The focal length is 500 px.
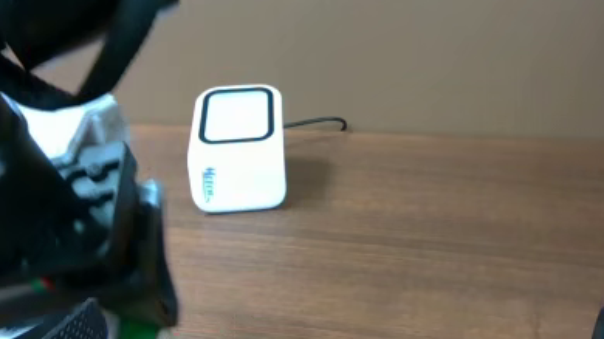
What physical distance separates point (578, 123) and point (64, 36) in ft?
1.868

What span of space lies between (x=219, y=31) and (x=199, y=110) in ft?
0.495

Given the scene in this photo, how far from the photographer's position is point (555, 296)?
1.162ft

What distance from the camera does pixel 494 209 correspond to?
0.459 m

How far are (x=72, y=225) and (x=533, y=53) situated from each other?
0.510m

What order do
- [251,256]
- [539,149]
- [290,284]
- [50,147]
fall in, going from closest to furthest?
[50,147] < [290,284] < [251,256] < [539,149]

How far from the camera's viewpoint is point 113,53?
16.4 centimetres

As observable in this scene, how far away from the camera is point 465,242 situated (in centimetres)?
42.1

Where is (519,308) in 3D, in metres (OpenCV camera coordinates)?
(0.155, 0.099, 0.347)

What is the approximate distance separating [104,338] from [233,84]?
0.573m

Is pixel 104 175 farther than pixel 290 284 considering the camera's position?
No

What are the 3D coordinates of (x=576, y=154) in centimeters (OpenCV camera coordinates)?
(31.3, -1.7, 54.2)

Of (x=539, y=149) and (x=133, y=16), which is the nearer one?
(x=133, y=16)

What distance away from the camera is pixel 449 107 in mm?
595

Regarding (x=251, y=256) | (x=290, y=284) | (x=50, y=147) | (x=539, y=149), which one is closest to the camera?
(x=50, y=147)

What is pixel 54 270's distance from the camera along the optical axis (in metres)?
0.187

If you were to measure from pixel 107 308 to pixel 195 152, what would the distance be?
27.9 cm

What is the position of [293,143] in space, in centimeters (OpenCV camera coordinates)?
(-0.9, -3.3, 62.2)

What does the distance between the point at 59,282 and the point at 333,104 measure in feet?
1.554

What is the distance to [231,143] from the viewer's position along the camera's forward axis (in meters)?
0.481

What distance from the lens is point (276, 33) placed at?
60.6 cm

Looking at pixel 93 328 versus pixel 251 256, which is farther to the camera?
pixel 251 256

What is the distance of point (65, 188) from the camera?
208 mm
